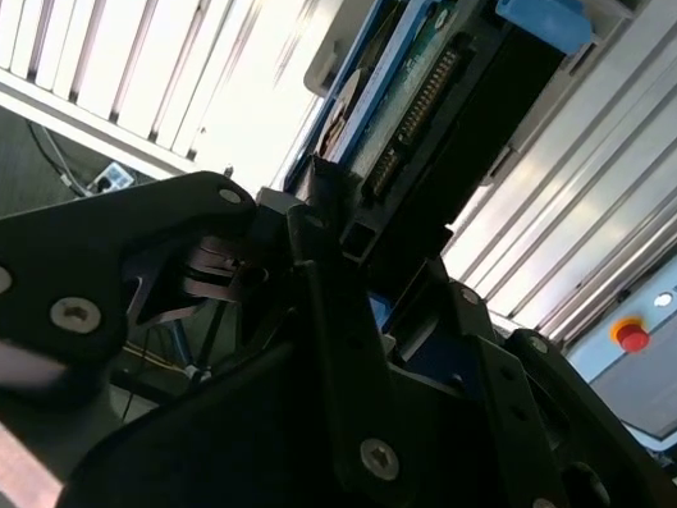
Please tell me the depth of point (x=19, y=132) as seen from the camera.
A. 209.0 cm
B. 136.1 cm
B.
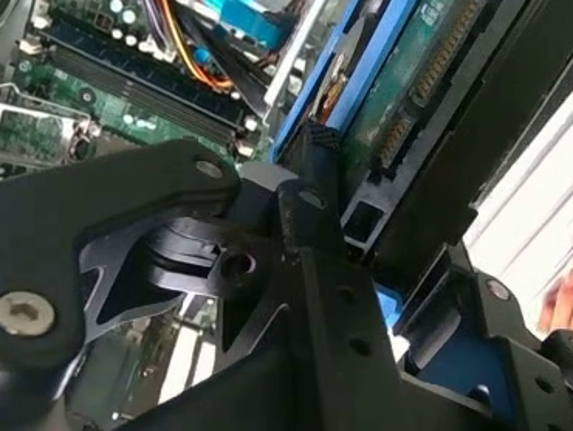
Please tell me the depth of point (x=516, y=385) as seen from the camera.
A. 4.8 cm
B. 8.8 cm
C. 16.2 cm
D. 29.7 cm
B.
